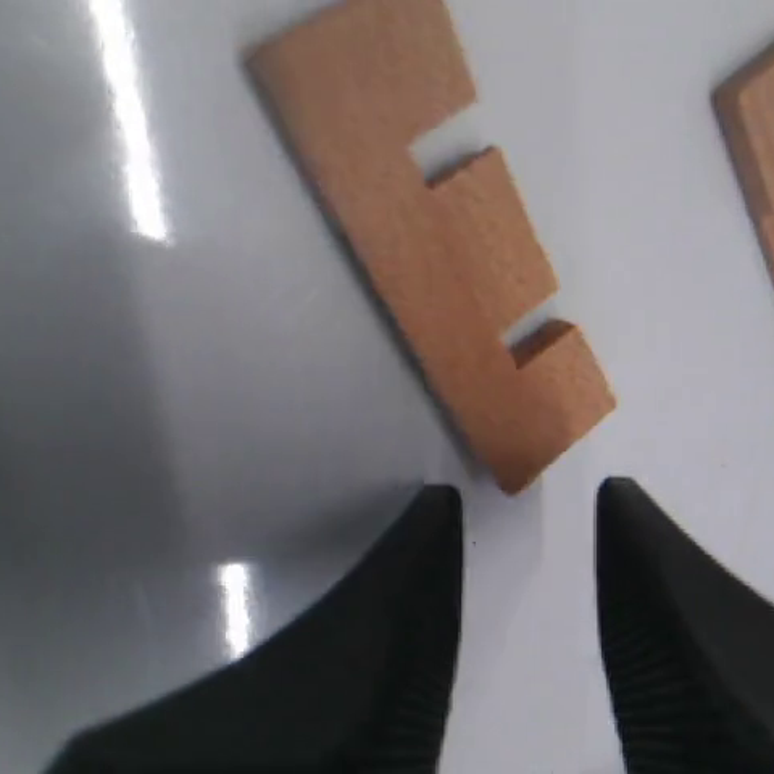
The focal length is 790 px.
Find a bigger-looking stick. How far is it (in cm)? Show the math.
Pixel: (420, 226)
Endpoints: (363, 278), (522, 199)
Size in the image = √((522 - 363)² + (278 - 199)²) = 178 px
True size ≈ 2.6 cm
Depth = focal length · true size / size in the image = 790 · 2.6 / 178 = 11.5 cm
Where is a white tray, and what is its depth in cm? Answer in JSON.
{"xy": [179, 405], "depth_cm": 10.3}
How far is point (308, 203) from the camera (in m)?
0.10
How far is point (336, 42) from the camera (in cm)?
9.6
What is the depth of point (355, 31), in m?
0.10
